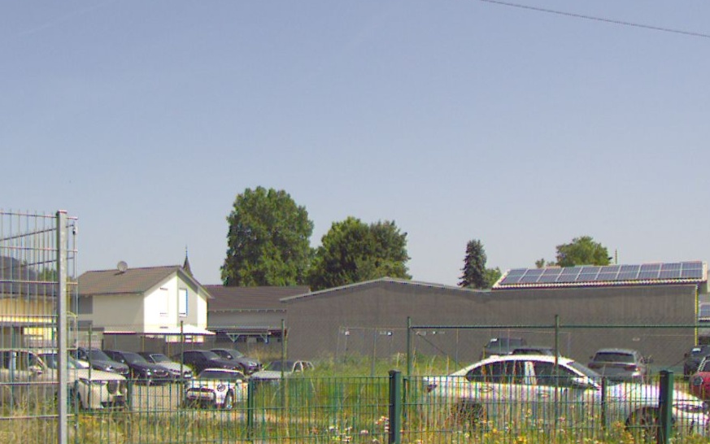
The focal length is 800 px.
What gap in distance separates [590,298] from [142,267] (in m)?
34.6

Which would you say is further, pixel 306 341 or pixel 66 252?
pixel 306 341

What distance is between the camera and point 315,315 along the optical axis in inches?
2018

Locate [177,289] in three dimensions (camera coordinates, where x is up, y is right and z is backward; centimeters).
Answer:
(-515, -1455, -6421)

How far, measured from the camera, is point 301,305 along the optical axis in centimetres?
5171

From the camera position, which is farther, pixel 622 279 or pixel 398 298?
pixel 398 298

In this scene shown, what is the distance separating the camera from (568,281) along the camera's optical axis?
1810 inches

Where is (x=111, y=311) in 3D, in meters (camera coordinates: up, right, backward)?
(-6.63, -19.07, -60.65)

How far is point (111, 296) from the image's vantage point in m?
60.8

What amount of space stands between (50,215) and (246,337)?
54.0m

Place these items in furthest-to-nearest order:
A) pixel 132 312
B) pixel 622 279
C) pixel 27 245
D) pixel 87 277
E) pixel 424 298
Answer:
1. pixel 87 277
2. pixel 132 312
3. pixel 424 298
4. pixel 622 279
5. pixel 27 245

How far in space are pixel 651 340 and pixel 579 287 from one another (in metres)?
4.41

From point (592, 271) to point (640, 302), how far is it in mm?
3075

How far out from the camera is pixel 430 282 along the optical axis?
48.8 metres

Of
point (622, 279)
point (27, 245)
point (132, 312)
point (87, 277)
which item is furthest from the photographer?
point (87, 277)

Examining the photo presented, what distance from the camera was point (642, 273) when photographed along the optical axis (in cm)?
4504

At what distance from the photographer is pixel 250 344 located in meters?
52.7

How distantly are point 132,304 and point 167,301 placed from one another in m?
3.45

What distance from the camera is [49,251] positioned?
478 centimetres

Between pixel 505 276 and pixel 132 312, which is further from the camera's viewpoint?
pixel 132 312

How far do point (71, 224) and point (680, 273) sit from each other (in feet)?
142

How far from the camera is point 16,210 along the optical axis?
464cm

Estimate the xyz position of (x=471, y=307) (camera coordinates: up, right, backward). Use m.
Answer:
(-4.83, 6.55, -47.71)
